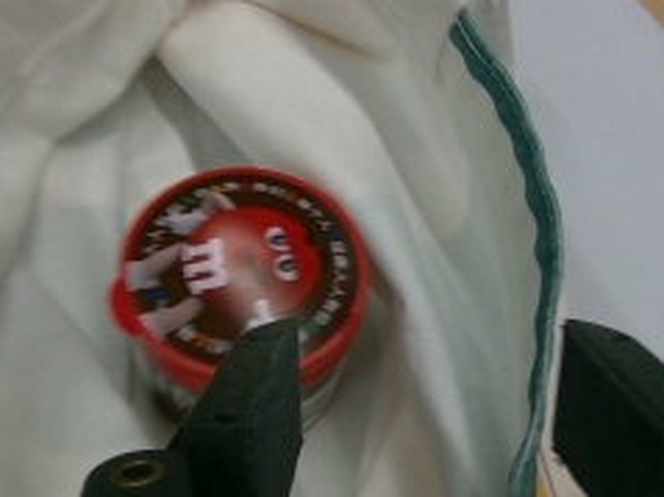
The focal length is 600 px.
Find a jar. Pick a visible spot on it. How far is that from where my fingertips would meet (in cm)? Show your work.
Where the fingertips would meet: pixel (426, 373), depth ≈ 11.2 cm
Jar: pixel (243, 256), depth ≈ 15.5 cm
Forward = object depth − fingertip depth = 15.5 − 11.2 = 4.3 cm
Right of the fingertips ≈ -4.4 cm
Down from the fingertips ≈ -2.7 cm
Total distance = √(forward² + right² + down²) = √(4.3² + (-4.4)² + (-2.7)²) = 6.7 cm
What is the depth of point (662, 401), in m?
0.076
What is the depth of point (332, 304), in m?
0.155
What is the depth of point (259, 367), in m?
0.085
